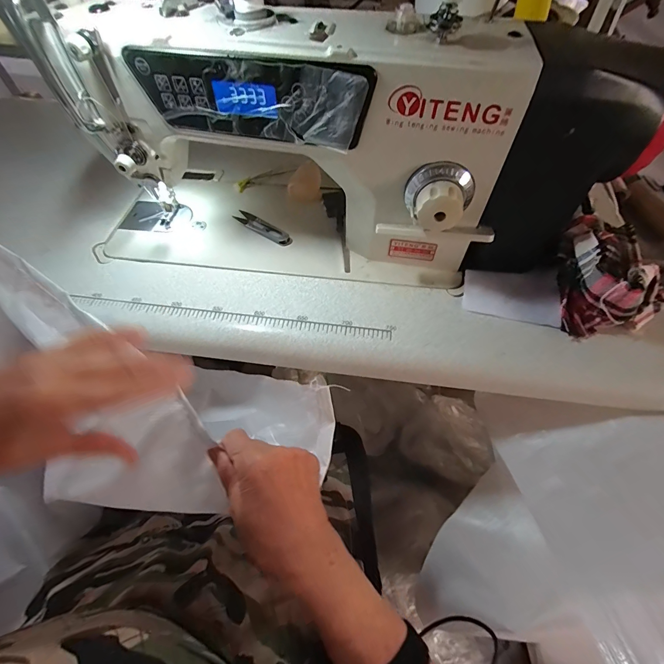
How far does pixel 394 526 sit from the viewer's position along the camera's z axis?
2.620 ft

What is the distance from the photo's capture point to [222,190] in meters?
0.524

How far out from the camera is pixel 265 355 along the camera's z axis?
383 mm

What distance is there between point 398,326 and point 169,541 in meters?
0.332

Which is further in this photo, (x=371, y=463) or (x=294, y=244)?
(x=371, y=463)

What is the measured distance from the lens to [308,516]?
260 millimetres

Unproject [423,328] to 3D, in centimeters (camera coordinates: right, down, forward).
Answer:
(10.1, -0.4, 37.4)

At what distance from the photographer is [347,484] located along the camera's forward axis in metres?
0.490

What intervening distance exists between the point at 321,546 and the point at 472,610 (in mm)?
283

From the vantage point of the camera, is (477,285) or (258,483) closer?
(258,483)

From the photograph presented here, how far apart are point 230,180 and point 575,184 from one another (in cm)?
45.0

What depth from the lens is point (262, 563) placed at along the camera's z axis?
246mm

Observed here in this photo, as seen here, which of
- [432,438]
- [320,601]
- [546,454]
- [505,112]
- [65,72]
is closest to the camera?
[320,601]

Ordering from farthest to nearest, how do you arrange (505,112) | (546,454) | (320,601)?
(546,454) > (505,112) > (320,601)

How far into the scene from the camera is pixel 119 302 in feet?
1.327

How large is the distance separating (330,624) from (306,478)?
3.73 inches

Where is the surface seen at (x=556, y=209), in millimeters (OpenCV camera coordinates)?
(222, -121, 337)

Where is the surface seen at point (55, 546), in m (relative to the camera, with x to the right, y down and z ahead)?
(-0.394, 0.307, 0.486)

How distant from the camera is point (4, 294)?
0.339m

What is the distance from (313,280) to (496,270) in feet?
0.728

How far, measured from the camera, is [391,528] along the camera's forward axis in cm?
79.9

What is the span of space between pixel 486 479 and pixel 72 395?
0.531m

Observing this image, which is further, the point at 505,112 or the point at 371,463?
the point at 371,463
